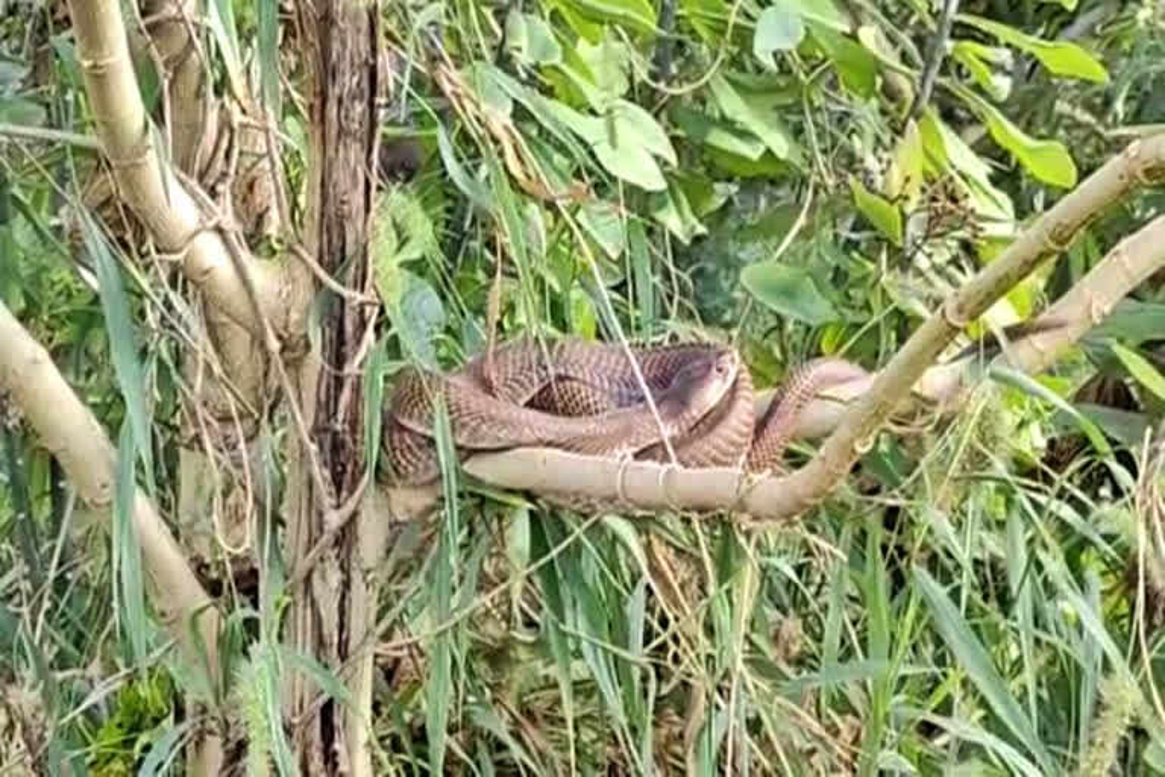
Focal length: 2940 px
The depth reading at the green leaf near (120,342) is 1.7 meters.
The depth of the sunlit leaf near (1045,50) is 2.2 meters.
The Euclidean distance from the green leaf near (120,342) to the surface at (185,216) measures 0.1 meters.
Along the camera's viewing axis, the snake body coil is 1.9 meters out.
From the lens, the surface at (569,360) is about 1.9 meters away.
